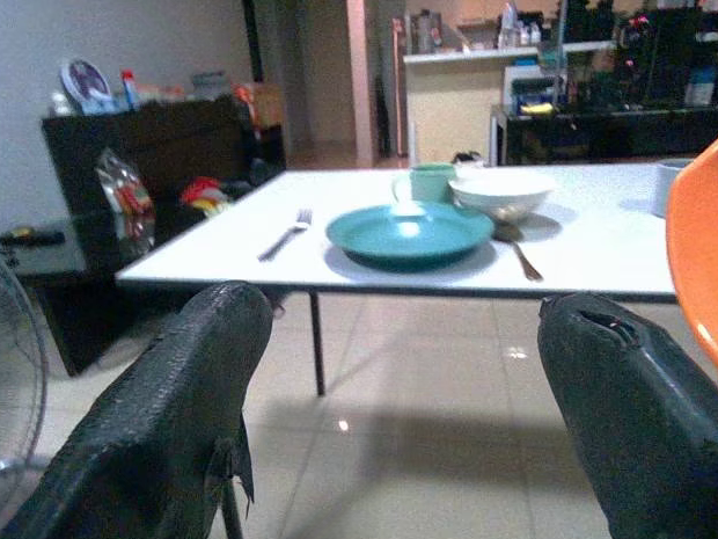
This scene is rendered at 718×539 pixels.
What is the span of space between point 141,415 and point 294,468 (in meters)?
1.211

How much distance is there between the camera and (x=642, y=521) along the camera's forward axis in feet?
0.220

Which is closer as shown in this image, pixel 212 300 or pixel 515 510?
pixel 212 300

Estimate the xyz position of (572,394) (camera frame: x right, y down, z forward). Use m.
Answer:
(0.039, 0.023, 0.084)

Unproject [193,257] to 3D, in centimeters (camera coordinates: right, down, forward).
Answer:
(-23.6, -1.6, 67.7)

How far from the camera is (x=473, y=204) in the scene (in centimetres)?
67.2

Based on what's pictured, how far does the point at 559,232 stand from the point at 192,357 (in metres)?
0.672

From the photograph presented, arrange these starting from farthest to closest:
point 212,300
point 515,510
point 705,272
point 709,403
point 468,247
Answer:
point 515,510 → point 468,247 → point 705,272 → point 212,300 → point 709,403

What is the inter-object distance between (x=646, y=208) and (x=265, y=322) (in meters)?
0.795

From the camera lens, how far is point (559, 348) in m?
0.087

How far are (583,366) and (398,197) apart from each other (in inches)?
31.88

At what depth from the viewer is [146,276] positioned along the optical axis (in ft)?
2.053

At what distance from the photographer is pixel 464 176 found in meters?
0.743

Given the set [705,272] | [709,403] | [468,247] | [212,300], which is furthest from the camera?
[468,247]

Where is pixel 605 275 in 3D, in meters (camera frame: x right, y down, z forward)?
(0.277, 0.007, 0.525)

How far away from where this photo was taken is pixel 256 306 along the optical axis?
9.5 centimetres

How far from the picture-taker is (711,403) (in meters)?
0.061

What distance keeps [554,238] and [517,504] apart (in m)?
0.650

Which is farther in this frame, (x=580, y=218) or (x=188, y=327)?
(x=580, y=218)

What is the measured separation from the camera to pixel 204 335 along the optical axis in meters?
0.074

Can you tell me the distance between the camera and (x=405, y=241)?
2.100ft

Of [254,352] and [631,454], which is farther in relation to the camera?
[254,352]

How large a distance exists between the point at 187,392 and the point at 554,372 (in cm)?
6.8
